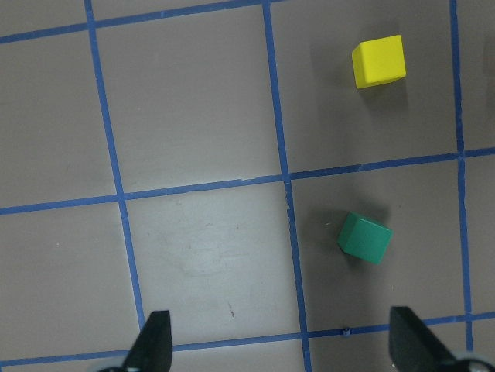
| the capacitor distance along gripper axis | can't see any capacitor |
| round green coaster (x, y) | no round green coaster visible |
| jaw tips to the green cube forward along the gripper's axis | 30.0 cm |
